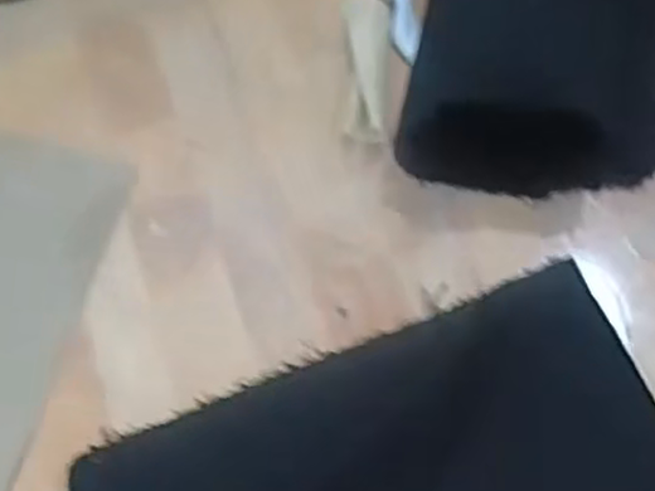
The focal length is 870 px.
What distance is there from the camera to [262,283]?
0.568 metres

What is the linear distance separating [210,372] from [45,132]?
241 millimetres

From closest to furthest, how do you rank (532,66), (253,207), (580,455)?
(580,455) → (532,66) → (253,207)

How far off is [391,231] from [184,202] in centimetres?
14.5

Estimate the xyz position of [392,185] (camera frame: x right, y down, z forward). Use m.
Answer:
(0.045, -0.041, 0.597)

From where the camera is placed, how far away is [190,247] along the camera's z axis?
58.8 cm

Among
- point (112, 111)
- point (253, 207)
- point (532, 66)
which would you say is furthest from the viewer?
point (112, 111)

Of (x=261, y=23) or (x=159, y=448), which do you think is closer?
(x=159, y=448)

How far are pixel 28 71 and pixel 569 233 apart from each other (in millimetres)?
435

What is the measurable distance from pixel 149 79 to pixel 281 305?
231mm

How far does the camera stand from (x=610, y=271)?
549 mm

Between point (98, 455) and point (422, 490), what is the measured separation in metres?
0.188

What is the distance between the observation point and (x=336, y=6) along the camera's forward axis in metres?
0.688

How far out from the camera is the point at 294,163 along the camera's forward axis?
619mm

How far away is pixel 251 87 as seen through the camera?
2.173 feet

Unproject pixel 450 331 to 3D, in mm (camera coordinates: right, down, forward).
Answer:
(74, 52, 521)

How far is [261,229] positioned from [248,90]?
12.8 cm

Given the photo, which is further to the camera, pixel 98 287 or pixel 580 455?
pixel 98 287

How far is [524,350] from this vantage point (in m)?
0.507

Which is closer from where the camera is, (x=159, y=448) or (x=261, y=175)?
(x=159, y=448)

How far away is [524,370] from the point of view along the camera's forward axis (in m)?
0.502

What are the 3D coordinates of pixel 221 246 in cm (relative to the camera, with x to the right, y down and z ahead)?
(-7.1, 0.1, 58.6)

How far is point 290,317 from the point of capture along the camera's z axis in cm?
55.2
